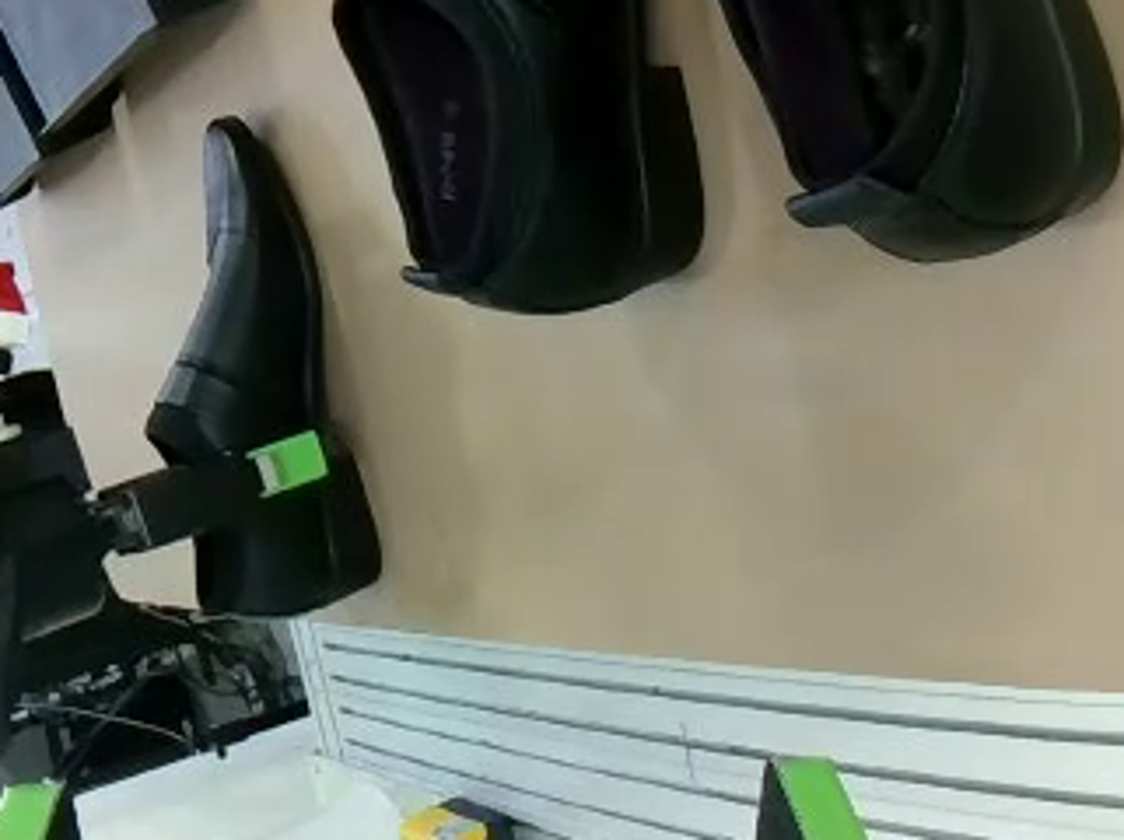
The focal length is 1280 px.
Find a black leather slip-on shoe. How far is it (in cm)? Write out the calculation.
Location: (246, 386)
Edge pixels: (163, 389), (323, 353)
Apparent size = sqrt((323 - 163)^2 + (389 - 353)^2) = 164 px
Physical size: about 8.8 cm
Distance from the camera = focal length * physical size / apparent size = 1280 * 8.8 / 164 = 68.7 cm
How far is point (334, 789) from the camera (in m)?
1.12
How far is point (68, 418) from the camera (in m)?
1.13
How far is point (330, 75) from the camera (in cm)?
61.5
